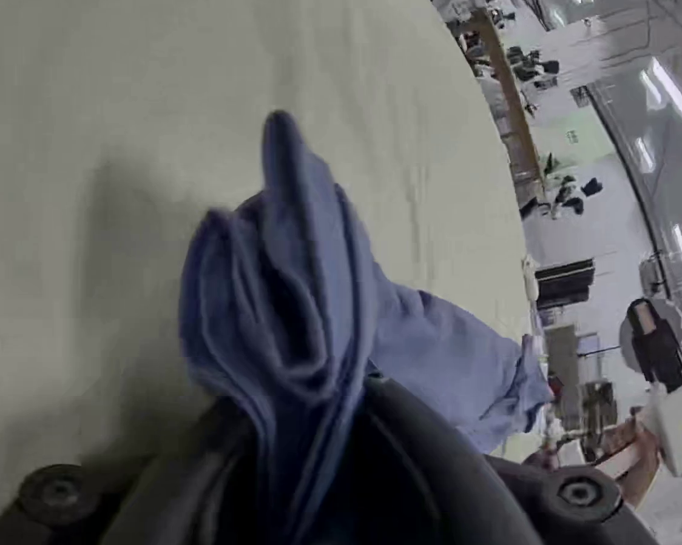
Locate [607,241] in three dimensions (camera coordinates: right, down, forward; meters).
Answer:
(3.751, -0.233, 3.963)

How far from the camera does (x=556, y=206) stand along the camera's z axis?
357.5cm

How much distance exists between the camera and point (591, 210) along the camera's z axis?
13.502 ft

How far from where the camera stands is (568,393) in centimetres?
296.7

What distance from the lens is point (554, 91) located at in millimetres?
5447

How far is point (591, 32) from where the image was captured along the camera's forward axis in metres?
4.33

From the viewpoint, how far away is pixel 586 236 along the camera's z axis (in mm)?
4144

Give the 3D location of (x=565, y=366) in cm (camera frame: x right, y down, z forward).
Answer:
(229.8, 107.0, 308.2)

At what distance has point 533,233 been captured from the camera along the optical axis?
4609mm

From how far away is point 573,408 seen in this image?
290.0cm

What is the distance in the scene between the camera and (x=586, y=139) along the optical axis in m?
4.19

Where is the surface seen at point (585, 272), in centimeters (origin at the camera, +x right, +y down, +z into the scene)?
(440.4, 20.9, 533.0)
